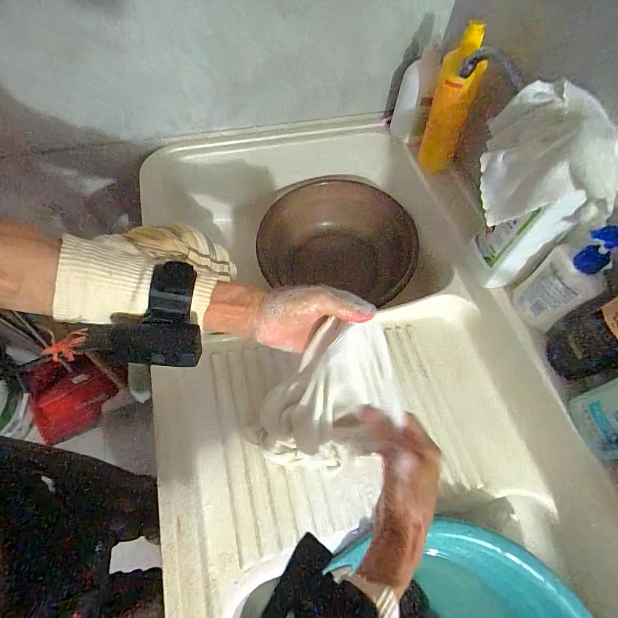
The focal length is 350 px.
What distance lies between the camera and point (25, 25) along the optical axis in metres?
0.508

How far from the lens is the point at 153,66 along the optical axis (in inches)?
23.27

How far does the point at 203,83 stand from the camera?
0.627 meters

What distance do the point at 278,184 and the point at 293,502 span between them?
0.605 metres

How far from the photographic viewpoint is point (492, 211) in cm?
46.4

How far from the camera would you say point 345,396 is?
36.5cm

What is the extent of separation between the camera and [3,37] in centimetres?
50.4

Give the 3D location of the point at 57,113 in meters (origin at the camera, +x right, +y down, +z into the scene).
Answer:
(-0.425, -0.330, 0.600)

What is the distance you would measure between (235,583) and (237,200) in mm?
658

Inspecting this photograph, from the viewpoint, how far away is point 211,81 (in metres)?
0.628

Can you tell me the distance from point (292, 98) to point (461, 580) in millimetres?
827

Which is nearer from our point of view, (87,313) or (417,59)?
(87,313)

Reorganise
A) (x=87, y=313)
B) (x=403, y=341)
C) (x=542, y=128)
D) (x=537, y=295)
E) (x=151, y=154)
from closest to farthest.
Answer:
(x=87, y=313) < (x=542, y=128) < (x=537, y=295) < (x=403, y=341) < (x=151, y=154)

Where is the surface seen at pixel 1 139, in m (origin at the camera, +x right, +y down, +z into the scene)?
(-0.525, -0.289, 0.605)

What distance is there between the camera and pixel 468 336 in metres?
0.601

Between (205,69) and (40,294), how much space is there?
0.516m

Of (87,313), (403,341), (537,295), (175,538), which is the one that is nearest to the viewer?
(87,313)

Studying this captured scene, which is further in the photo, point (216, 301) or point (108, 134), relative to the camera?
point (108, 134)

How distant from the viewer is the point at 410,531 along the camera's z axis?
287 mm

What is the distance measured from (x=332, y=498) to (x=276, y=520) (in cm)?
7.4

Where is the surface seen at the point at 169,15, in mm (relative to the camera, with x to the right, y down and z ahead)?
(-210, -442, 534)

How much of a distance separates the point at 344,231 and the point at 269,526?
0.574m

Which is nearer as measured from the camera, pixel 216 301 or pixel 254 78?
pixel 216 301
